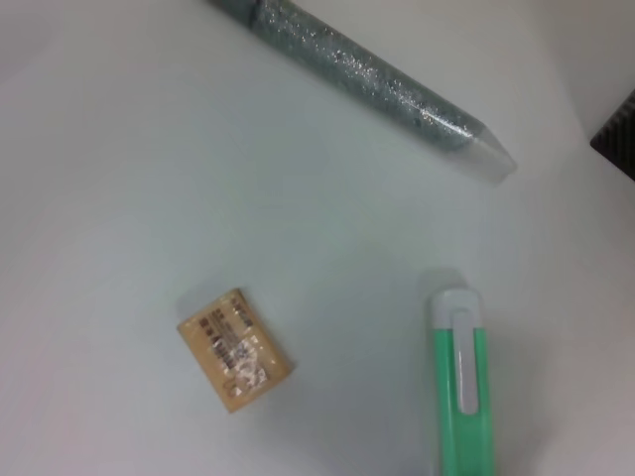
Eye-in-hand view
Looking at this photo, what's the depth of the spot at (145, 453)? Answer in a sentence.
I'd say 18.8 centimeters.
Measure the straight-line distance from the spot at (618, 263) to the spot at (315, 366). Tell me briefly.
Somewhere around 10.3 centimeters.
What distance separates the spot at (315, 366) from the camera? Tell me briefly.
Somewhere near 19.1 centimeters.
